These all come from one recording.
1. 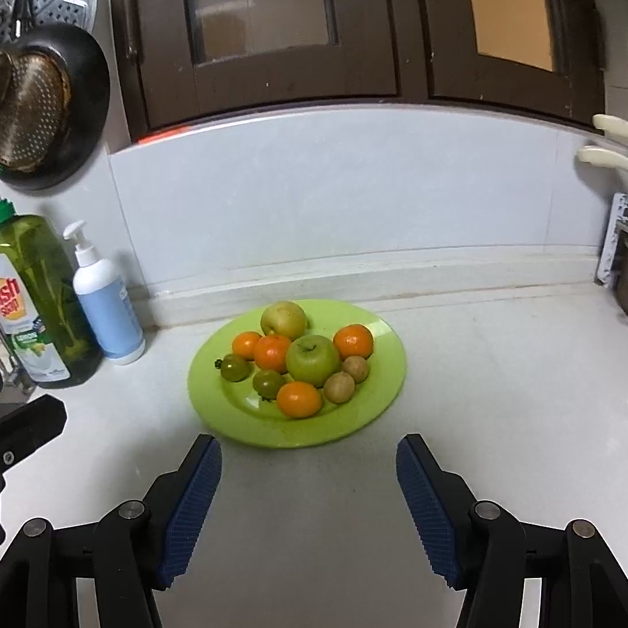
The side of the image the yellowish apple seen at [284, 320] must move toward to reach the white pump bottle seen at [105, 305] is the left.
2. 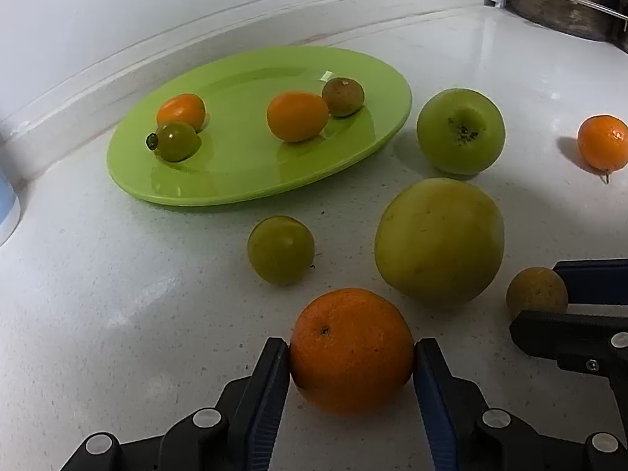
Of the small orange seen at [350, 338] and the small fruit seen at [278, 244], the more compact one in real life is the small fruit.
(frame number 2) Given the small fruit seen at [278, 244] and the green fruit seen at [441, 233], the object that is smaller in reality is the small fruit.
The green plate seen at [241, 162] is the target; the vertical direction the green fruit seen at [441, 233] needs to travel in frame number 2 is up.
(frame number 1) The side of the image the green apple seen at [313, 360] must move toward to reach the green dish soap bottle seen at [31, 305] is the left.
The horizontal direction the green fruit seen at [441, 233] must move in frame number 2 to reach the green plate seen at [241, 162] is left.
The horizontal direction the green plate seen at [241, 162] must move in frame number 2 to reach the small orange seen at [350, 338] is right.
